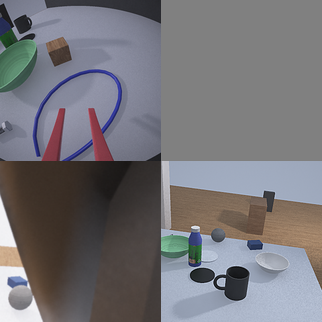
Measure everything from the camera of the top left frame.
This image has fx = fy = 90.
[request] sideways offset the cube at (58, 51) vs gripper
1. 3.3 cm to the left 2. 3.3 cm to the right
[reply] 1
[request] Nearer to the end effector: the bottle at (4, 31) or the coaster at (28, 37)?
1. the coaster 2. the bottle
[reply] 2
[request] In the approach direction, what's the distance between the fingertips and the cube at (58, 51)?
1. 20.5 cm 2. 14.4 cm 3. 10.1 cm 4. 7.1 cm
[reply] 3
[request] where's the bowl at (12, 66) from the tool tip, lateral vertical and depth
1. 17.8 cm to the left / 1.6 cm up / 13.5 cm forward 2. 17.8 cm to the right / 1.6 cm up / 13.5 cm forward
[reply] 1
